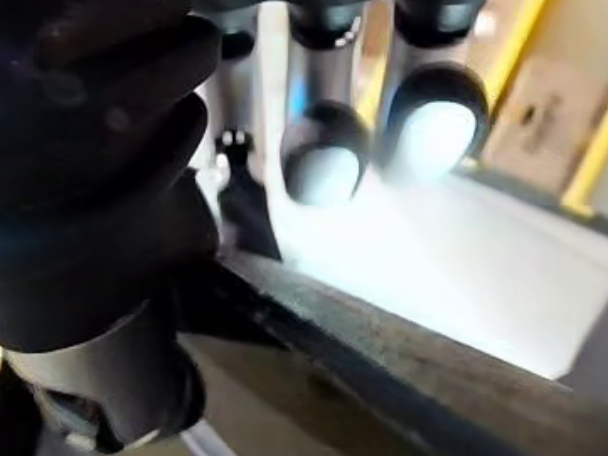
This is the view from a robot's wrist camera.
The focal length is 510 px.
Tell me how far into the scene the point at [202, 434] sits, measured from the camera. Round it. 3 in
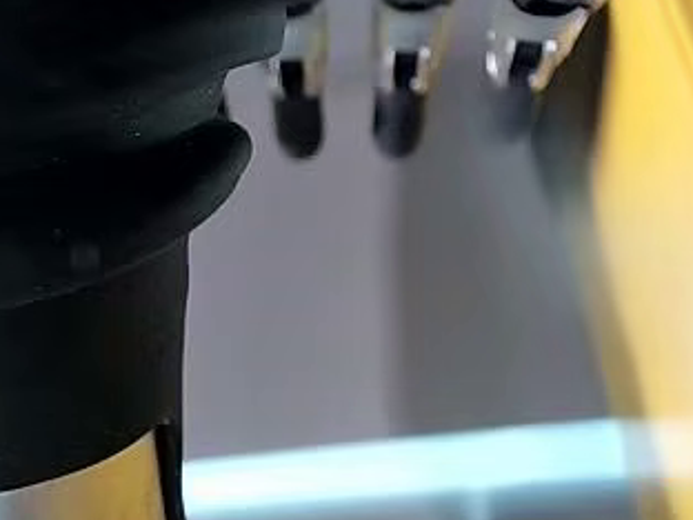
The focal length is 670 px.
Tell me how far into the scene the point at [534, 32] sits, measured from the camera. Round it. 7 in
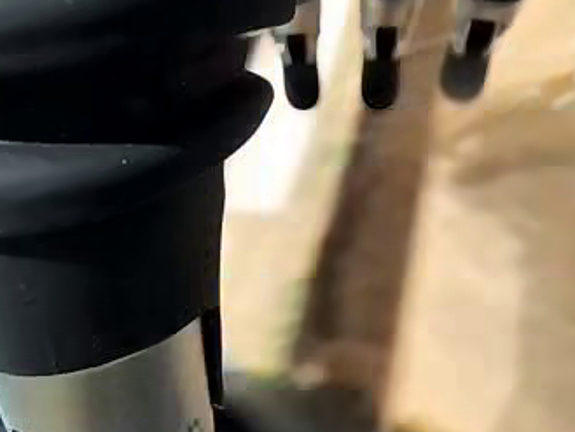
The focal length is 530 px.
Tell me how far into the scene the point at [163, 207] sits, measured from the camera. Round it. 3 in
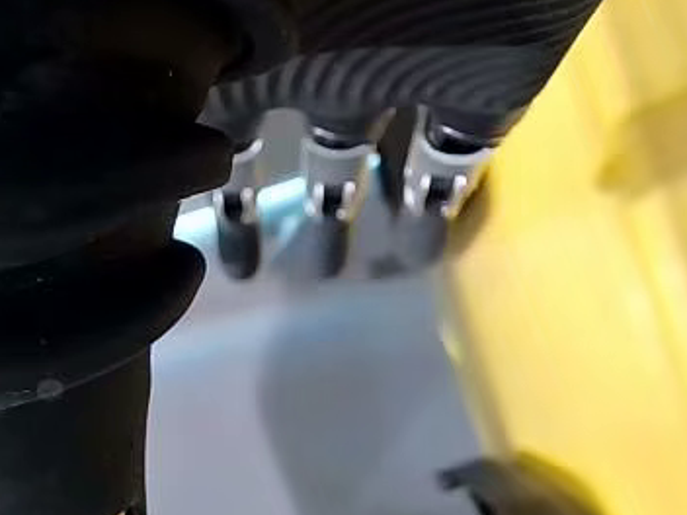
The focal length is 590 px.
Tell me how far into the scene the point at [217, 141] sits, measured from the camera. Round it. 3 in
